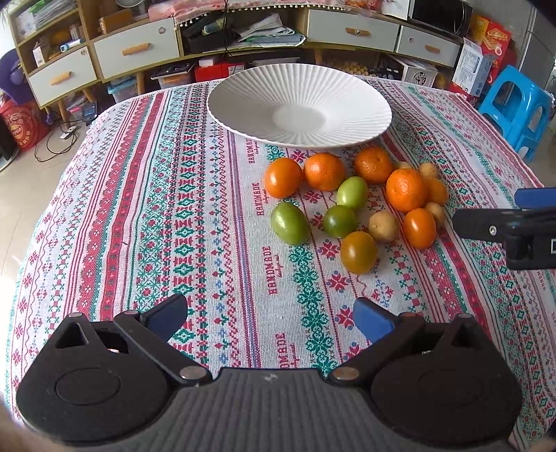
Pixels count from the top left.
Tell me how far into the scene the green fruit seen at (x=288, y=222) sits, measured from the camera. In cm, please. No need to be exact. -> The green fruit seen at (x=288, y=222) sits about 19 centimetres away.
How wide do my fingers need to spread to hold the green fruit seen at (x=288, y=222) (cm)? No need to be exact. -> Around 3 centimetres across.
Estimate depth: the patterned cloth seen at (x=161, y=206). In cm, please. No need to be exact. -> The patterned cloth seen at (x=161, y=206) sits about 23 centimetres away.
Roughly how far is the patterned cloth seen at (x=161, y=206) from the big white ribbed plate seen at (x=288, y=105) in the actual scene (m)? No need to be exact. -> Around 0.20 metres.
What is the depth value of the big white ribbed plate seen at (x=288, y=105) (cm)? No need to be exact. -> Maybe 30 centimetres.
